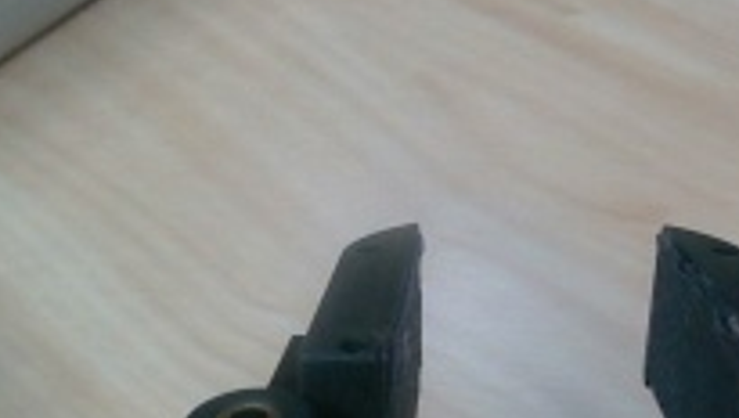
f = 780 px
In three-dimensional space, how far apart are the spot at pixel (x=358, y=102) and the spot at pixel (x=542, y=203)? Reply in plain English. I'd say 7.5 cm.
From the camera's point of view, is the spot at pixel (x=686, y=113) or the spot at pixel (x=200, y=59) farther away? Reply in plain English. Farther: the spot at pixel (x=200, y=59)
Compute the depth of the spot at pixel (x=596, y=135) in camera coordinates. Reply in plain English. 24.6 cm, roughly.
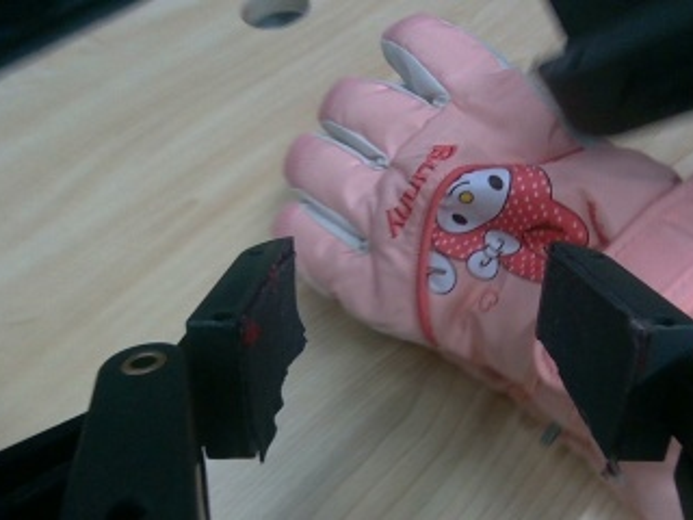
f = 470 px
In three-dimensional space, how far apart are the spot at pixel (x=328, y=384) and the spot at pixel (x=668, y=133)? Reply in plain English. I'd say 22.3 cm.
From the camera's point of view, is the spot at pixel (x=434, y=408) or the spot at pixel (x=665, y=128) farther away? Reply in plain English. Farther: the spot at pixel (x=665, y=128)
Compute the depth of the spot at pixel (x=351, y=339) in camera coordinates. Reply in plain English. 20.3 cm, roughly.
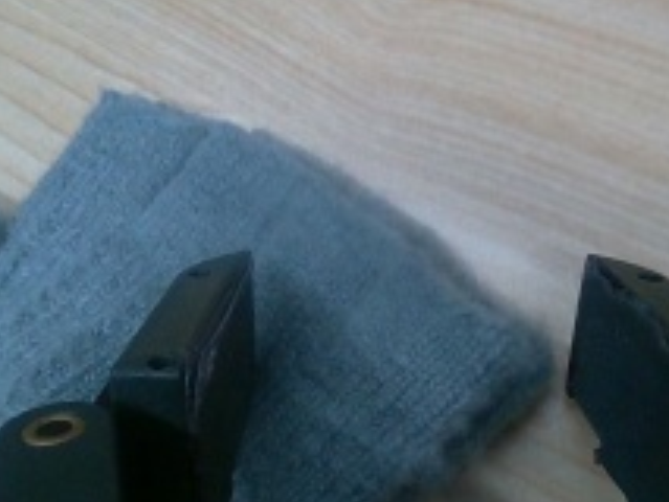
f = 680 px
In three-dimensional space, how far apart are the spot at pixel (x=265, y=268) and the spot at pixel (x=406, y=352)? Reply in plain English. I'd say 2.5 cm.
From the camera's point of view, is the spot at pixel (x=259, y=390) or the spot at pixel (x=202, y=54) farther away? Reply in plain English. Farther: the spot at pixel (x=202, y=54)
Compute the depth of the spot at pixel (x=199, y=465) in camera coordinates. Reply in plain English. 6.8 cm, roughly.
